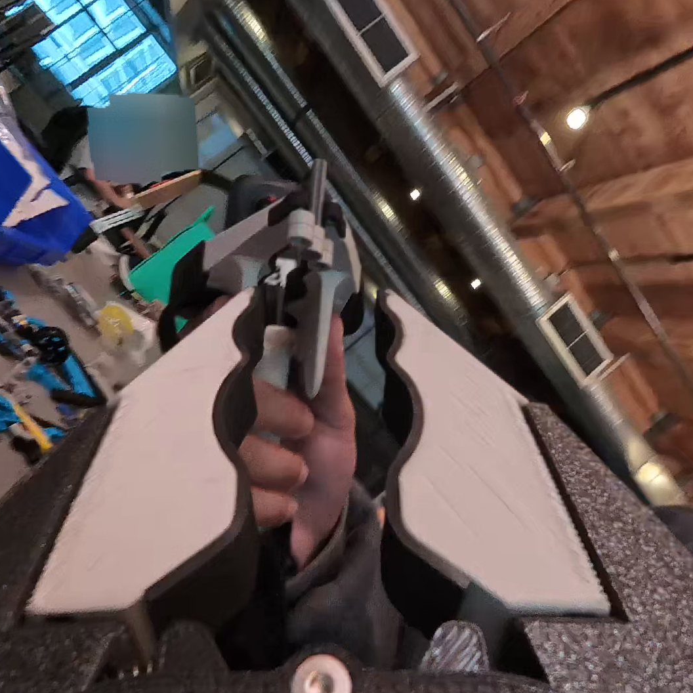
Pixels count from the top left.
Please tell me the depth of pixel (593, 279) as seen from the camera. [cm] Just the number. 455.5
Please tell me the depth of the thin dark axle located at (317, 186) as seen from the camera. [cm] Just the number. 16.2
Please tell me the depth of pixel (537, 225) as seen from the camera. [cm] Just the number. 415.2
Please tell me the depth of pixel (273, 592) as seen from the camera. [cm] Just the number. 26.7
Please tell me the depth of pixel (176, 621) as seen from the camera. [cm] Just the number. 6.4
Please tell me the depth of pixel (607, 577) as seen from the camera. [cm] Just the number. 6.7
